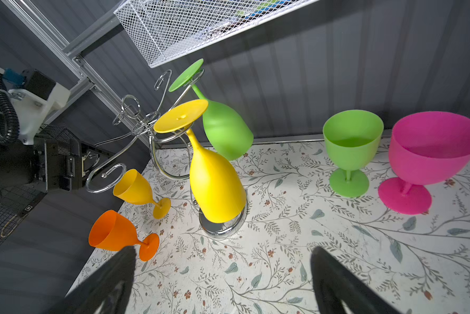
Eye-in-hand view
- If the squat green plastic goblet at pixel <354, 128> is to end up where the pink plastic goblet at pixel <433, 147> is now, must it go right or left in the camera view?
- right
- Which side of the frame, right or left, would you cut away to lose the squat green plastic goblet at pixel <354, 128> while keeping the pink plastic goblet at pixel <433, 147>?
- left
